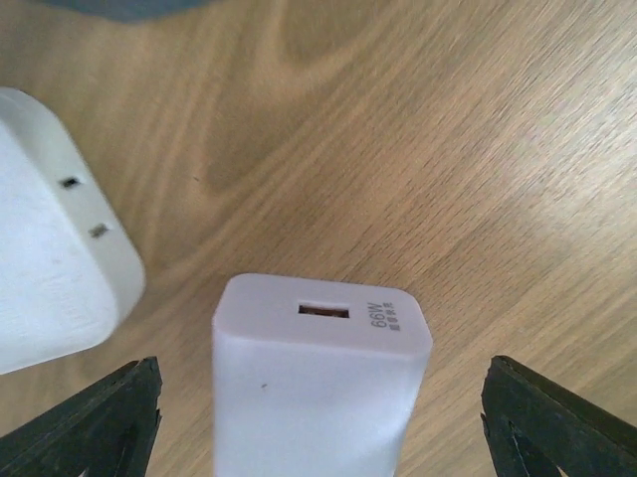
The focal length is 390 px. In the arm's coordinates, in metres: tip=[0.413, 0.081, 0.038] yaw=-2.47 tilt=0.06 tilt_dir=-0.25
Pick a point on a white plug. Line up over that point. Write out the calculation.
White plug: at (319, 362)
Going straight down, the gripper lands at: (320, 382)
Error right in the picture ≈ 0.000 m
Error up in the picture ≈ 0.011 m
Picture right, in the arm's axes = (cos(yaw), sin(yaw)) = (cos(-2.47), sin(-2.47)) = (-0.783, -0.622)
Picture up, in the arm's axes = (-sin(yaw), cos(yaw)) = (0.622, -0.783)
Move = error right · picture right + error up · picture up = 0.000 · (-0.783, -0.622) + 0.011 · (0.622, -0.783) = (0.007, -0.009) m
Goal = tip + move = (0.413, 0.081) + (0.007, -0.009) = (0.420, 0.072) m
Length of the move = √(0.007² + (-0.009)²) = 0.011 m
Lined up to begin with (within 0.02 m)? 0.011 < 0.02, so yes
